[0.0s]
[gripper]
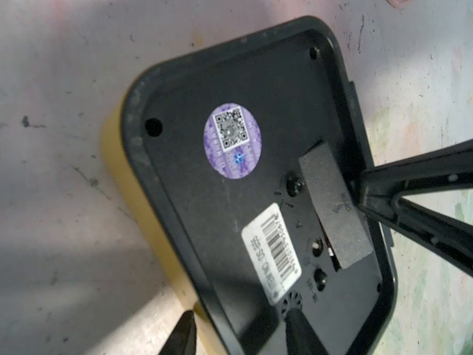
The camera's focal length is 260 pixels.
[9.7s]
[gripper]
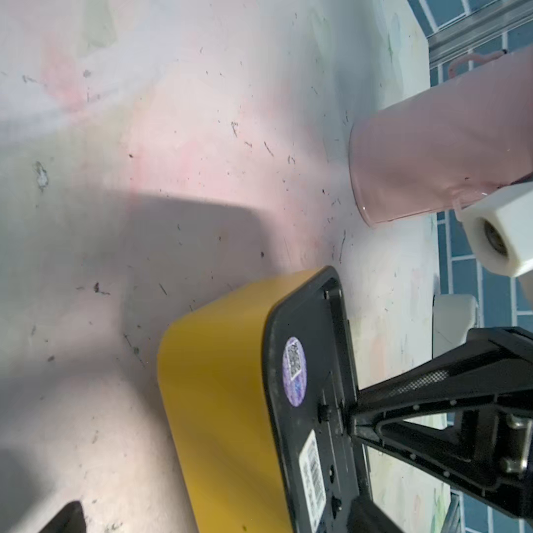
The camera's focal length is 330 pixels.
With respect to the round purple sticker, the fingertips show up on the left side of the frame.
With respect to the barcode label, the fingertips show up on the left side of the frame.
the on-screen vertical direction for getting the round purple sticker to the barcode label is down
